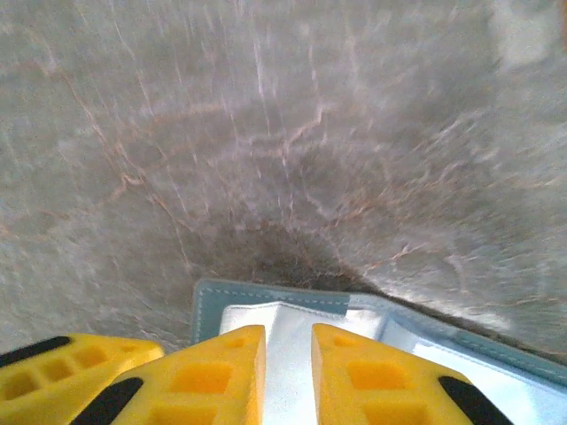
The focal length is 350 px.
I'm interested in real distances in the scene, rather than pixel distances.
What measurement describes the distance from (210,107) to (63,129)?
0.093 m

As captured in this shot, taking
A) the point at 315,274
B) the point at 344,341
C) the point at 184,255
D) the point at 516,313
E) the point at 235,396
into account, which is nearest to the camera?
the point at 235,396

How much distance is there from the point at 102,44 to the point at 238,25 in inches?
2.79

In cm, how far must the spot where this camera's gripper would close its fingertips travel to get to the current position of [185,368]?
3.1

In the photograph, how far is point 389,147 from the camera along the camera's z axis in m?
0.120

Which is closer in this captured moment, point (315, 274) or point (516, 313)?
point (516, 313)

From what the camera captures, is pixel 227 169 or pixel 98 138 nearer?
pixel 227 169

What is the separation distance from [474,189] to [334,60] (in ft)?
0.210

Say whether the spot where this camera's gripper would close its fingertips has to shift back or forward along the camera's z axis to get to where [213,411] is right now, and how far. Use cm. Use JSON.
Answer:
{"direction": "back", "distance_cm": 3.7}

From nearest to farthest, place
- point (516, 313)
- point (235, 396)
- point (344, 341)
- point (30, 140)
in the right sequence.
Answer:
point (235, 396), point (344, 341), point (516, 313), point (30, 140)

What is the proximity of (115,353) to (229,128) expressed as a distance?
101mm

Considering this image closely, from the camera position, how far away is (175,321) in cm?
18.8

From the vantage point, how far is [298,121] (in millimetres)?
130

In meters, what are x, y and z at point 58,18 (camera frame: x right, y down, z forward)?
(-0.107, -0.090, 0.161)

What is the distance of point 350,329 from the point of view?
0.454ft

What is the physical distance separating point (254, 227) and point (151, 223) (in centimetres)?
5.9

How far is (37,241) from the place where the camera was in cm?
21.6

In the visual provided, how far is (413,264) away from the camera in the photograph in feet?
0.420

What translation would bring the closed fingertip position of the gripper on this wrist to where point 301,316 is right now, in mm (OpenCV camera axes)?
(6, 9, 49)

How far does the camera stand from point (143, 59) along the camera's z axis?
0.149 m

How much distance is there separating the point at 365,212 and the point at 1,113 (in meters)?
0.211

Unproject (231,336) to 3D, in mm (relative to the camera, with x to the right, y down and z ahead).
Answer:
(-13, 30, 82)

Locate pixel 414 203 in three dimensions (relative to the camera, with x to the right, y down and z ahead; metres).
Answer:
(0.045, -0.002, 0.122)

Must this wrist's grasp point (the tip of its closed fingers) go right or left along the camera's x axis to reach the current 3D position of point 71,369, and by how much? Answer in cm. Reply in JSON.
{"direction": "left", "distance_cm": 8.0}

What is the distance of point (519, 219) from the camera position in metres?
0.111

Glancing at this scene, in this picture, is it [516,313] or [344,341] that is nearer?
[344,341]

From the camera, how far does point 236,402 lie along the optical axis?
0.189 ft
